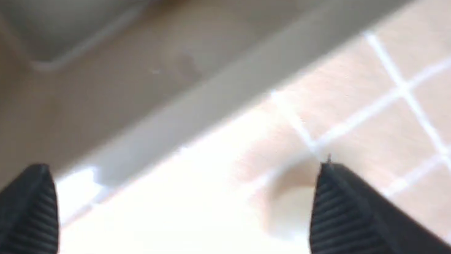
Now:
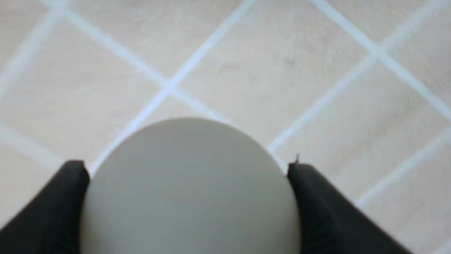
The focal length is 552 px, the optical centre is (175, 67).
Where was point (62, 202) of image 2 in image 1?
on the gripper
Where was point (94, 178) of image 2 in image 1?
on the gripper
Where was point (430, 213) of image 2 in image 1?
out of view
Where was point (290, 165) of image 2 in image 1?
on the gripper
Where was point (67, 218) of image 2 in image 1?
on the gripper
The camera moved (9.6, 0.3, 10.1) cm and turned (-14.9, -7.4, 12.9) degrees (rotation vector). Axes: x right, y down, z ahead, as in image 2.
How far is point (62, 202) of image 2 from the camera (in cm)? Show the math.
In image 1: it moves with the camera, so can't triangulate
Estimated depth ≈ 9.6 cm
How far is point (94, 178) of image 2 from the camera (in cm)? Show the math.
In image 1: it moves with the camera, so can't triangulate
Estimated depth ≈ 10.1 cm
